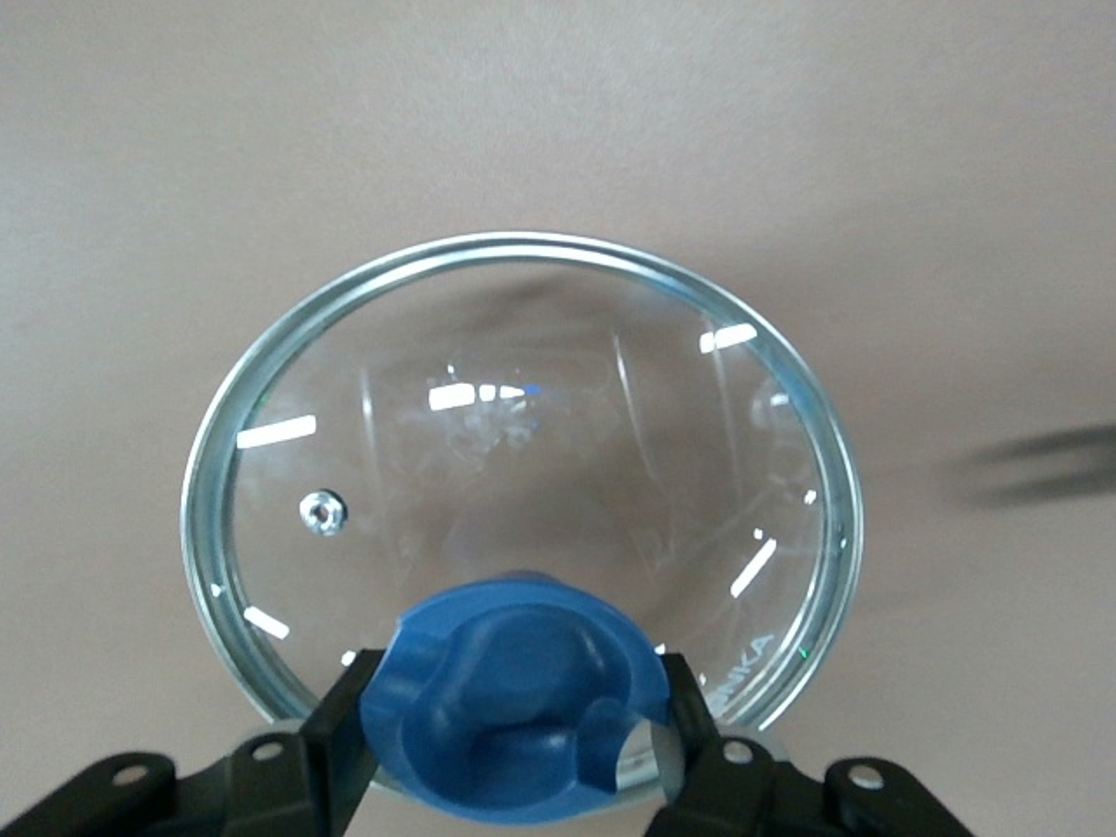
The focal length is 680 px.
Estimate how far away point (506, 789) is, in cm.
12.8
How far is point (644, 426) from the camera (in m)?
0.261
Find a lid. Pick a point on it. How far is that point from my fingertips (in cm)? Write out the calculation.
Where the fingertips would meet: pixel (521, 681), depth: about 16.4 cm
Lid: pixel (485, 405), depth: about 25.8 cm
Ahead = object depth - fingertip depth = 25.8 - 16.4 = 9.4 cm
Right of the fingertips: about -1.9 cm
Down from the fingertips: about -7.0 cm
Total distance = sqrt(ahead^2 + right^2 + down^2) = sqrt(9.4^2 + (-1.9)^2 + (-7.0)^2) = 11.9 cm
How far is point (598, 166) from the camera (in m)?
0.246
